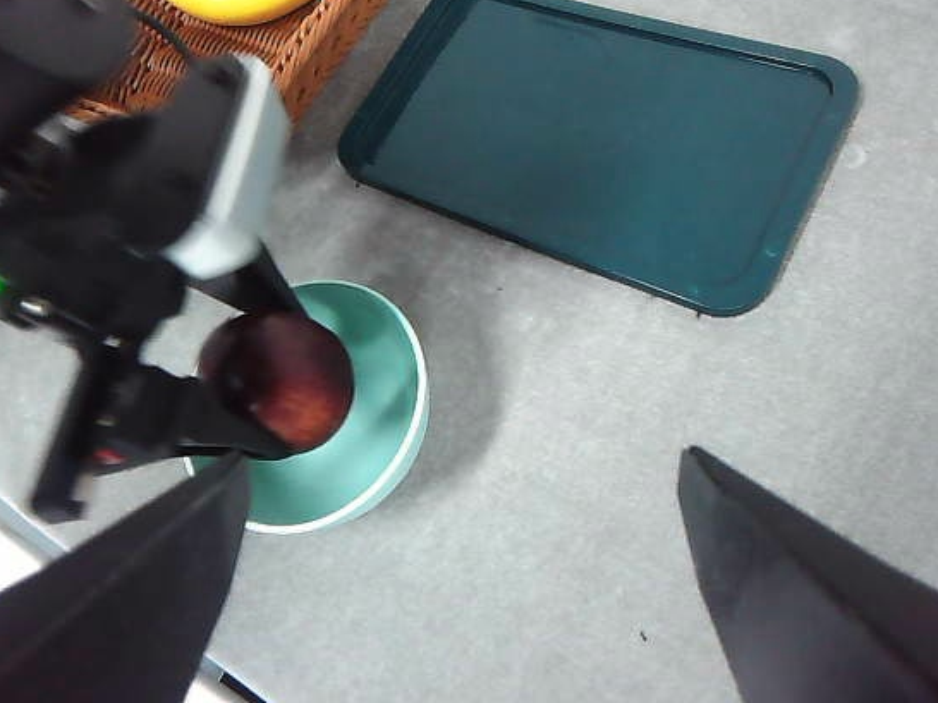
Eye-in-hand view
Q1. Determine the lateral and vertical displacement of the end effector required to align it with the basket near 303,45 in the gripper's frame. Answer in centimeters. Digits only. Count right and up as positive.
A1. [-9.3, 4.1]

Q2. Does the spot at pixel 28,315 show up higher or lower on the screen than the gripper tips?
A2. higher

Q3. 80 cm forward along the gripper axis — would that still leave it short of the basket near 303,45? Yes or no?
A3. no

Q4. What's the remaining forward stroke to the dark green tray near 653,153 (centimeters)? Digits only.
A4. 32.0

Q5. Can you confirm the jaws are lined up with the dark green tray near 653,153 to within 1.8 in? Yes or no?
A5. no

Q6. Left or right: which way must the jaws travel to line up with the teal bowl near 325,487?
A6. left

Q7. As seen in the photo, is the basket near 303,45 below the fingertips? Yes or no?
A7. no

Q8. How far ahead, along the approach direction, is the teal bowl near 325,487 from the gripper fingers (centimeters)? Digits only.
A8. 19.9

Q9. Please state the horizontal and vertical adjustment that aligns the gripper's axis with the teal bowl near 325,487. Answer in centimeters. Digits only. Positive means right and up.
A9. [-6.5, -14.5]

